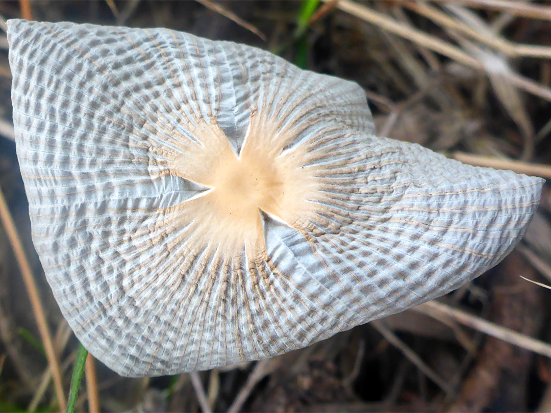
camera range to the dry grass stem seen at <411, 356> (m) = 0.05
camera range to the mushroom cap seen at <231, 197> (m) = 0.04
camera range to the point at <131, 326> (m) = 0.04
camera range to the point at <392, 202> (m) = 0.04
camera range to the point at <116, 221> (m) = 0.04
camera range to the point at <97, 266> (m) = 0.04
